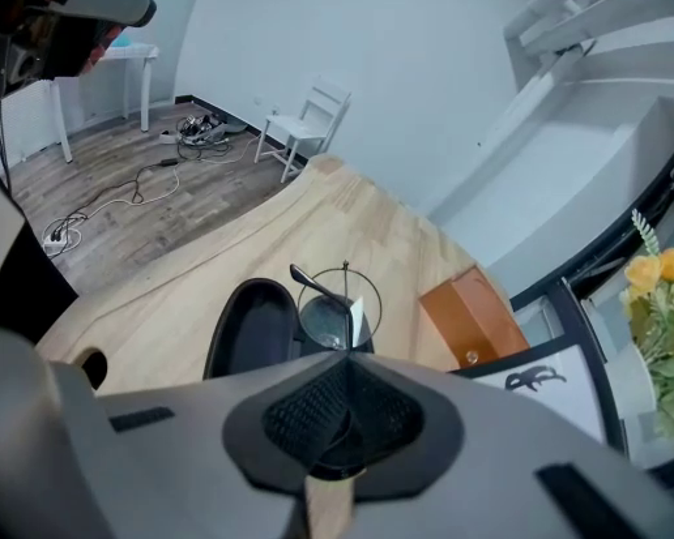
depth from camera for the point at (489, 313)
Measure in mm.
Roughly 274 millimeters
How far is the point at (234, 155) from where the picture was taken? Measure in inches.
Roughly 59.0 inches
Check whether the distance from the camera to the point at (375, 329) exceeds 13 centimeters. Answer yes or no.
Yes
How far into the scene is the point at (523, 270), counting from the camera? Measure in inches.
Roughly 26.2 inches
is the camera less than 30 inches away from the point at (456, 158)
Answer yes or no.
No
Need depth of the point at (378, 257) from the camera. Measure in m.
Roughly 0.343 meters
